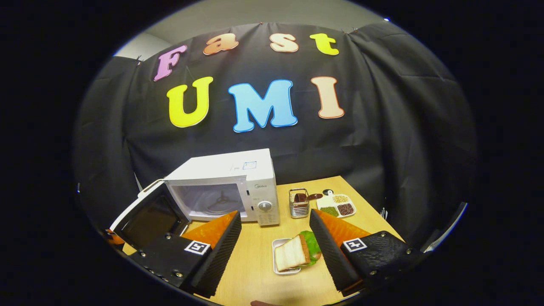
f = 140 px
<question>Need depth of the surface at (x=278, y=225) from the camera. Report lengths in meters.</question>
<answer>0.481 meters.</answer>
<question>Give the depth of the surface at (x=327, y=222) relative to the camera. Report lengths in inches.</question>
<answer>4.3 inches.</answer>
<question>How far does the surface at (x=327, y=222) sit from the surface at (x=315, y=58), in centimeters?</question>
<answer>95.9 centimeters.</answer>
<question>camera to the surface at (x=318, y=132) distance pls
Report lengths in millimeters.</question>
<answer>747 millimeters.</answer>
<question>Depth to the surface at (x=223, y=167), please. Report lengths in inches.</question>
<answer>18.8 inches.</answer>
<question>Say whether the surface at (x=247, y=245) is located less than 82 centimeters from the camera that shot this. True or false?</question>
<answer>True.</answer>
